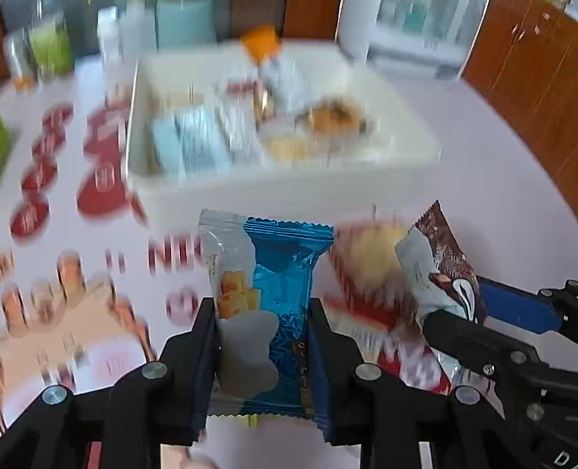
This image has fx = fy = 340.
Prompt: Is the pink tablecloth located at (502, 161) nearer to the camera than the blue snack packet located at (274, 291), or the other way round?
Response: The blue snack packet

Prompt: Check whether the distance from the camera to the surface at (498, 252) exceeds 0.29 m.
Response: Yep

Prompt: Compute the depth of the surface at (163, 314) in camera coordinates. Roughly is fine.
Response: Approx. 0.27 m

